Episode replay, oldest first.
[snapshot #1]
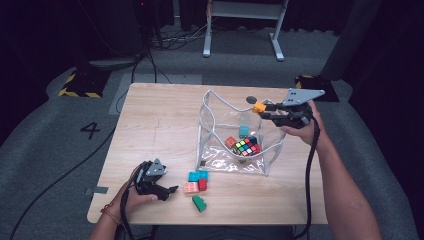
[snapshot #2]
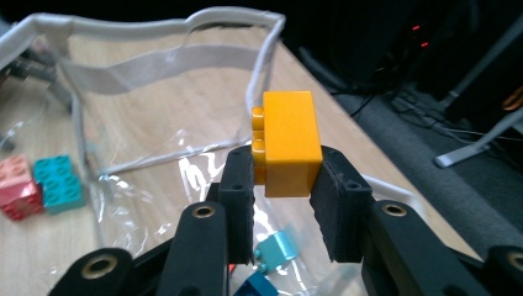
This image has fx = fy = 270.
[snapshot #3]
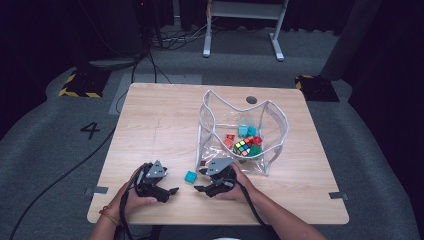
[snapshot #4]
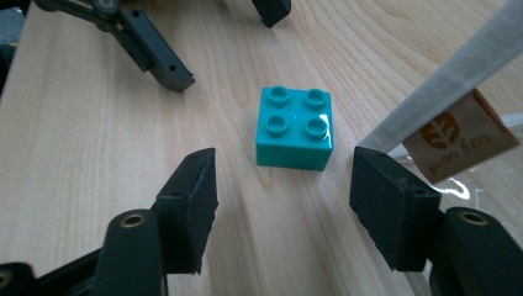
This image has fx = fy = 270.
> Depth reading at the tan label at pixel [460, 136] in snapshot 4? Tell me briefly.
Looks like 78 millimeters.
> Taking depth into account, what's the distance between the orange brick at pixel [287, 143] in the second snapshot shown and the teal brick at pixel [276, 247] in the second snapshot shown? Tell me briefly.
approx 215 millimeters
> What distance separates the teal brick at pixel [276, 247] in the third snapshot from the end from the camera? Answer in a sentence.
It's roughly 282 millimeters from the lens.
